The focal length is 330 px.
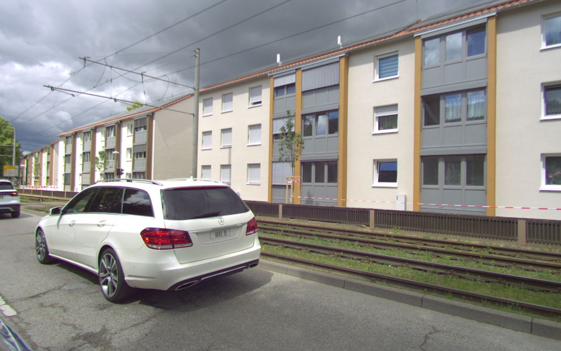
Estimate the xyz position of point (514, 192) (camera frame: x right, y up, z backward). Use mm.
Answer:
(9248, -658, -13200)

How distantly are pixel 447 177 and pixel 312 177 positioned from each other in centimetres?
781

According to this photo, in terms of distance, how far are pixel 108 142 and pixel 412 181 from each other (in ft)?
111

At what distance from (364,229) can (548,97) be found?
9094 mm

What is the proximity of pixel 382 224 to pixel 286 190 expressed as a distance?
9715 millimetres

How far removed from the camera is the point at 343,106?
17.6 m

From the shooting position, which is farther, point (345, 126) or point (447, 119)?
point (345, 126)

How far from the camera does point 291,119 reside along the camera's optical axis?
1690 cm

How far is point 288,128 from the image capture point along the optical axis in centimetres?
1718

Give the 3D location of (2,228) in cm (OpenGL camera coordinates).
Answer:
(-881, -163, -1008)

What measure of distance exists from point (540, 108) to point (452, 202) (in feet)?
15.2

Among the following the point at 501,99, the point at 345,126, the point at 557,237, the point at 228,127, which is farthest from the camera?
the point at 228,127

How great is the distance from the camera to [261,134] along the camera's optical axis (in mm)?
22102

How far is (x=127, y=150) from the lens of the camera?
3483 centimetres

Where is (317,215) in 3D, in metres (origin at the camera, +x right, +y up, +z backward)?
(1.40, -1.46, -12.46)

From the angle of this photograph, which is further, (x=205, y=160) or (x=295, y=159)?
(x=205, y=160)

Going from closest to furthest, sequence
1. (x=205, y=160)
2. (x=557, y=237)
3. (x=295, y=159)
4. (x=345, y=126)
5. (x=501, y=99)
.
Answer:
(x=557, y=237), (x=501, y=99), (x=345, y=126), (x=295, y=159), (x=205, y=160)

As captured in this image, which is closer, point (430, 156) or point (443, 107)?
point (430, 156)

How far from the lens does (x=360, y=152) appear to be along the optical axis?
1742 cm

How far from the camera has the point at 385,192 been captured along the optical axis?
1648cm

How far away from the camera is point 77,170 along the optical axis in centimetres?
4418

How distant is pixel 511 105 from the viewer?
13301 millimetres

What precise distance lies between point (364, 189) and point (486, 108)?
6.38m
